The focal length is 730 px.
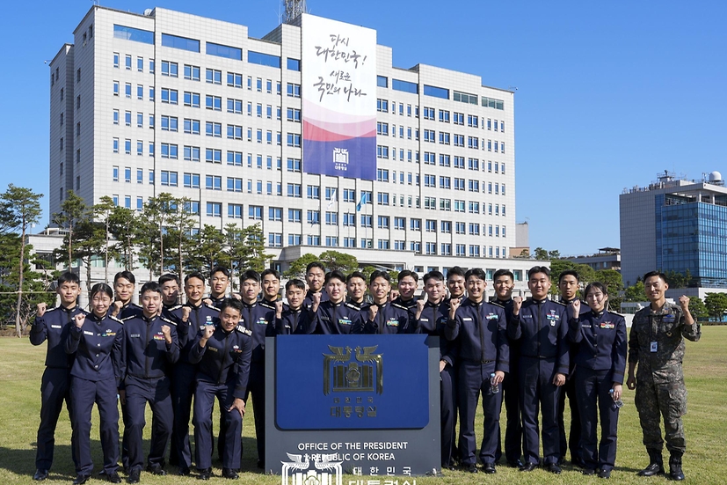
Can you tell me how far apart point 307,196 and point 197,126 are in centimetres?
1354

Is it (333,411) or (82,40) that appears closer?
(333,411)

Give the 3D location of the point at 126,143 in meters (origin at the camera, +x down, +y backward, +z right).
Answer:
(-9.20, -67.30, -21.99)

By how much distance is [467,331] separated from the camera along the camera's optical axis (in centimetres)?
819

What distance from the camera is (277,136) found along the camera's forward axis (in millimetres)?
75429

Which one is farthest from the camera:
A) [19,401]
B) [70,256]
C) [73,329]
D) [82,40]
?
[82,40]

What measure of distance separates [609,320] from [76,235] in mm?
54026

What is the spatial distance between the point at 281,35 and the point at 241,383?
7119 cm

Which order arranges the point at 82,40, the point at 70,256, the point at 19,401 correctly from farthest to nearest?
the point at 82,40
the point at 70,256
the point at 19,401

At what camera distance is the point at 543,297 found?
328 inches

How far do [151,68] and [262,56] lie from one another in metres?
11.7

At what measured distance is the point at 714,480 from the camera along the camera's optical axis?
7.69m

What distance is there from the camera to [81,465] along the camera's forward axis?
24.6ft

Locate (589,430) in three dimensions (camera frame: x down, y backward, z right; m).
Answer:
(2.08, -8.19, 2.50)

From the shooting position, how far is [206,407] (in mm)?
7825

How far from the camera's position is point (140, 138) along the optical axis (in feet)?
222

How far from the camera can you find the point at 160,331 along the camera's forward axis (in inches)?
314

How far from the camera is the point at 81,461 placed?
7493mm

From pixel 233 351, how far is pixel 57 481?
2.20 m

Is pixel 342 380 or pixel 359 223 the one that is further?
pixel 359 223

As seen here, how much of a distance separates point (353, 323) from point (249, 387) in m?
1.41

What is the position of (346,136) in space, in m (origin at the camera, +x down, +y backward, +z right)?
(-10.68, -73.96, -1.70)

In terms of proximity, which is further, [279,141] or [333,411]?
[279,141]
